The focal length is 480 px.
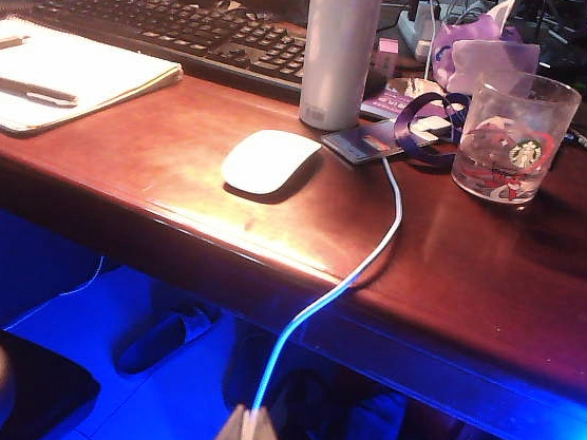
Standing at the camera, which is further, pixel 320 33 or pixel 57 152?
pixel 320 33

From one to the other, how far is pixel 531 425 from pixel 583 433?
26 mm

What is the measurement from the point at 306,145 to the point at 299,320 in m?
0.194

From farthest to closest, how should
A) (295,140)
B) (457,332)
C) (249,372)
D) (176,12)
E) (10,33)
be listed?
(249,372)
(176,12)
(10,33)
(295,140)
(457,332)

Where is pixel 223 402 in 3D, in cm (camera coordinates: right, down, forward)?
(-15.4, 40.2, 105.4)

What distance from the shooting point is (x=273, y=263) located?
1.034ft

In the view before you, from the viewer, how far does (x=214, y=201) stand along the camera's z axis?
365 mm

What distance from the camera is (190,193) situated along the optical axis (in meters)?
0.370

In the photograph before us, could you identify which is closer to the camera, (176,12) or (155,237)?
(155,237)

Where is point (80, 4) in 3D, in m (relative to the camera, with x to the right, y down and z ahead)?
(-0.303, -0.307, 0.691)

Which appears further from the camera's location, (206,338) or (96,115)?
(206,338)

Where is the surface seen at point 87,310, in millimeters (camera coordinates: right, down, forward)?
(-528, 233, 1234)

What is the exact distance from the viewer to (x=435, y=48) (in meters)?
0.644

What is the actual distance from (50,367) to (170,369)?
636 millimetres

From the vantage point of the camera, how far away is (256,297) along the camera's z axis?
0.327 m

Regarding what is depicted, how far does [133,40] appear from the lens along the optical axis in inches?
23.86

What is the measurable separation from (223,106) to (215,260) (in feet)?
0.790

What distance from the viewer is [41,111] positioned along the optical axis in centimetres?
44.5

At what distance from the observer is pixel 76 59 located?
1.832 ft

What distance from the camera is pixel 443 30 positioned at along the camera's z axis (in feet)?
2.091

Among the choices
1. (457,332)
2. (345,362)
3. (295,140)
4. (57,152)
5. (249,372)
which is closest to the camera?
(457,332)

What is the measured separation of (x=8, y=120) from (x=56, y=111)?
42mm

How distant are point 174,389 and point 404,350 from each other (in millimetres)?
897
